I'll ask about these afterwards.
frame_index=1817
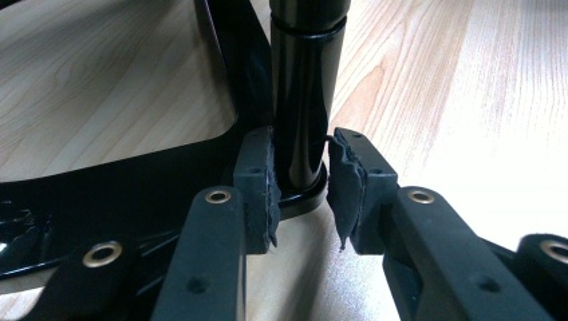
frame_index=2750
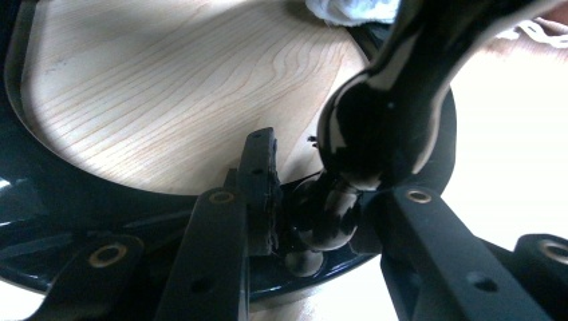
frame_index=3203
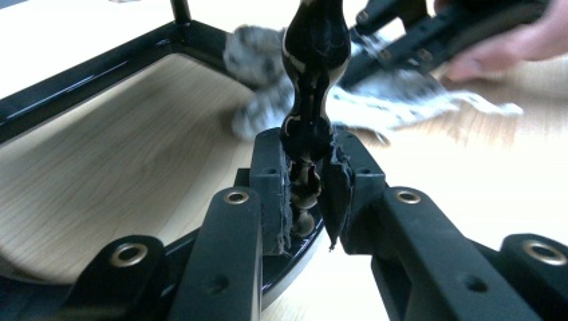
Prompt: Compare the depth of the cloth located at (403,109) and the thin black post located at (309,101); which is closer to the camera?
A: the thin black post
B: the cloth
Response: A

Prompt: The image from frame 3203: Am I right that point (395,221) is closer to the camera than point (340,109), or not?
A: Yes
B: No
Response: A

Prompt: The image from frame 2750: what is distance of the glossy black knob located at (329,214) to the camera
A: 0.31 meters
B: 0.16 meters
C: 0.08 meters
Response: C

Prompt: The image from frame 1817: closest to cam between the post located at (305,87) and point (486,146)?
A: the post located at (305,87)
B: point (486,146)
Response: A

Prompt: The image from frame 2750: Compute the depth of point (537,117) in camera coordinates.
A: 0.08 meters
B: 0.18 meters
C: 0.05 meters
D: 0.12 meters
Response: B

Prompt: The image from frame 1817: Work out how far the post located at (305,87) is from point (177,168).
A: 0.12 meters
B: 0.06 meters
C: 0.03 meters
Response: B

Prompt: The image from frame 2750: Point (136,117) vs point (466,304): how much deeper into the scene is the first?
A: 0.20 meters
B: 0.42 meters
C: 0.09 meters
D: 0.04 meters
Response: C

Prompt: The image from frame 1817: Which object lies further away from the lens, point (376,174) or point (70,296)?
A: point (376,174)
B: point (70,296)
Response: A

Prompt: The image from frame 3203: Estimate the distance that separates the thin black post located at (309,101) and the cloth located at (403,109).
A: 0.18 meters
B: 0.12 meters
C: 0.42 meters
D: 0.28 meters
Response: B

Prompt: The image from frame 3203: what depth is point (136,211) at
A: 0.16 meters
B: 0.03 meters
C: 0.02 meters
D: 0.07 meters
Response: A

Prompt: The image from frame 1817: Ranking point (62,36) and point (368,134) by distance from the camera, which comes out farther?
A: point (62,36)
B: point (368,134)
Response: A

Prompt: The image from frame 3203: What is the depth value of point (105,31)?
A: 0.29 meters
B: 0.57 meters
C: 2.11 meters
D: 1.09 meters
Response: A

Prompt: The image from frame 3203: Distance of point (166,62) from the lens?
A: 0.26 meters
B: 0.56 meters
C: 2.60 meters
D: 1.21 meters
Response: A

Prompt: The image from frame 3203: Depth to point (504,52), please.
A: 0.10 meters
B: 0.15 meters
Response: B

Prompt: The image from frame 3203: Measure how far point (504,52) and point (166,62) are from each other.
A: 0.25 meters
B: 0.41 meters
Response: A

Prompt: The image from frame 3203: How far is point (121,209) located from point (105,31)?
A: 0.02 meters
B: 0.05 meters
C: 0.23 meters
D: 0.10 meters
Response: C

